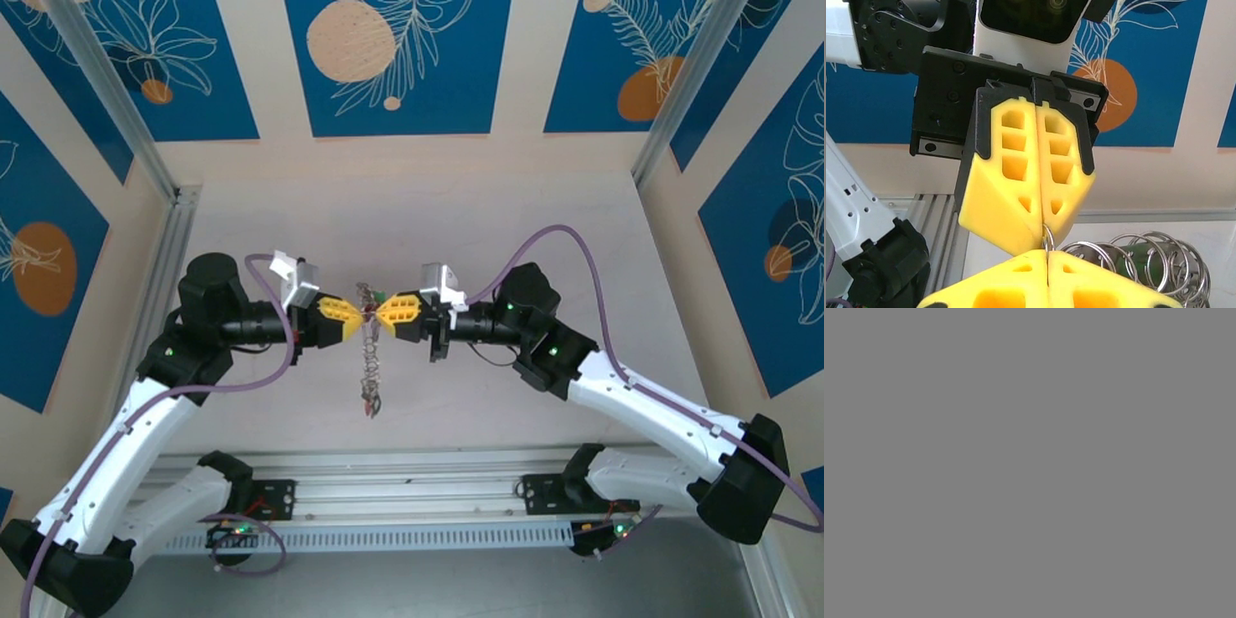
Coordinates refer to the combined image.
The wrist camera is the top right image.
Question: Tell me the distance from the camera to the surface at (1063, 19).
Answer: 142 millimetres

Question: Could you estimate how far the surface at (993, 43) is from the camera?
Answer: 158 millimetres

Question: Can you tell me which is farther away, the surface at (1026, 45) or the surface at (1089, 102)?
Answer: The surface at (1089, 102)

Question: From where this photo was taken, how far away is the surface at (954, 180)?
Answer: 740 millimetres

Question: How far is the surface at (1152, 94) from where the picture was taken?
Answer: 674 millimetres

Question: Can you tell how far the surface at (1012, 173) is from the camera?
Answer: 124 millimetres

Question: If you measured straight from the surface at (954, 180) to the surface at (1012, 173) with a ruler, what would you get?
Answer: 639 millimetres

